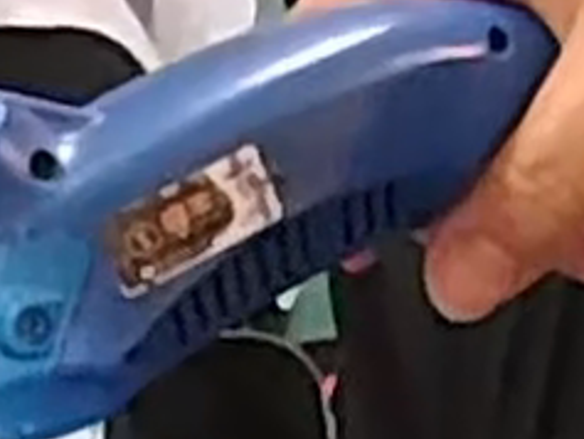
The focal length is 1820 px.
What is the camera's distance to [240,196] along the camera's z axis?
0.953ft

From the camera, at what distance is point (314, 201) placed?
11.70 inches

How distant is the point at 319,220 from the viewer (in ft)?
0.982

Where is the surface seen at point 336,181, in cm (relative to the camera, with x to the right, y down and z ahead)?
(0.7, -0.6, 29.8)

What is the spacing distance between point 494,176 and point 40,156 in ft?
0.266

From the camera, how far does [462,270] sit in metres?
0.325

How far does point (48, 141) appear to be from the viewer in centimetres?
29.0

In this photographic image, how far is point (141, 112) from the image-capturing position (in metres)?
0.298

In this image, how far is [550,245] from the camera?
0.319 m

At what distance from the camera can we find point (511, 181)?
1.038ft

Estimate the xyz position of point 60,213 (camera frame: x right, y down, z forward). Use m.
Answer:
(-0.036, -0.001, 0.283)

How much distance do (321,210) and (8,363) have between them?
57mm

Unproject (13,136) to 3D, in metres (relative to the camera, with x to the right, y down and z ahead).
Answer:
(-0.044, -0.013, 0.287)

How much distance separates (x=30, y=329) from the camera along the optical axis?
282mm
